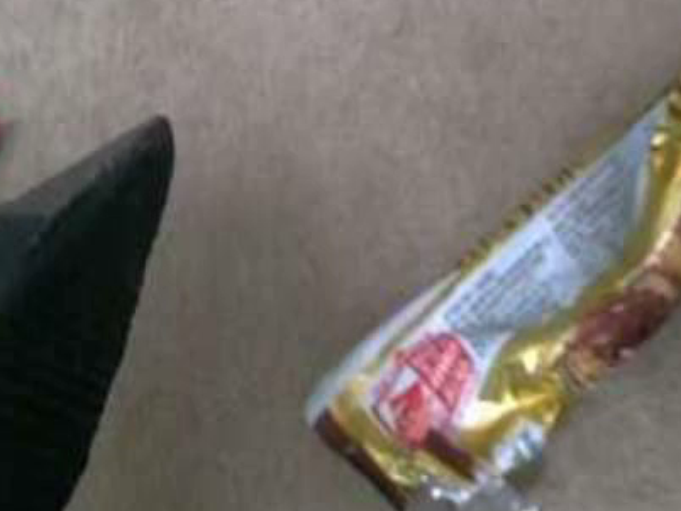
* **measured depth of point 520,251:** 0.289 m
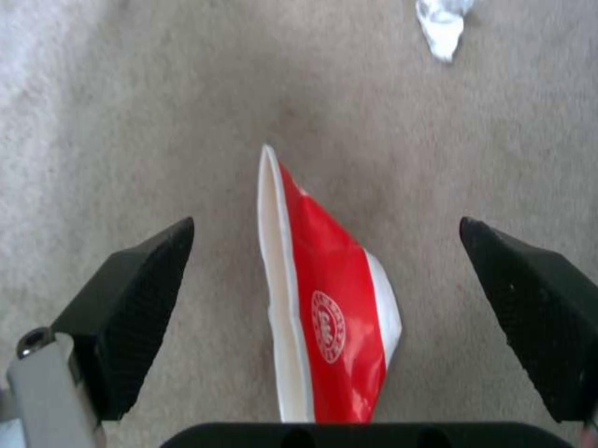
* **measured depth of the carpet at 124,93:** 0.332 m
